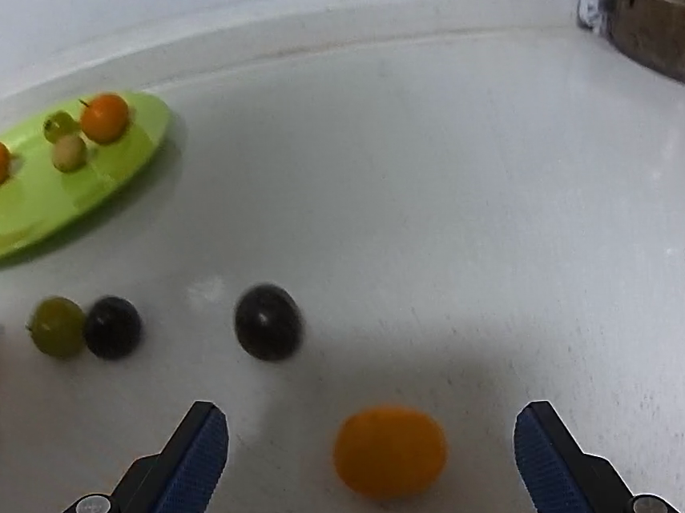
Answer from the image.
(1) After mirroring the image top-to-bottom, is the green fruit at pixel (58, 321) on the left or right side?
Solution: Left.
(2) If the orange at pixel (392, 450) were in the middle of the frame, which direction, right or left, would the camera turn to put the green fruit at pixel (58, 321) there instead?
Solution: Left.
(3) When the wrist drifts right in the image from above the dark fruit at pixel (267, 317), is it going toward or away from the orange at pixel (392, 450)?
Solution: Toward.
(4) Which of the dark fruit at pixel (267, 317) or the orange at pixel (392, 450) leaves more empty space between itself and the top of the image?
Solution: The orange.
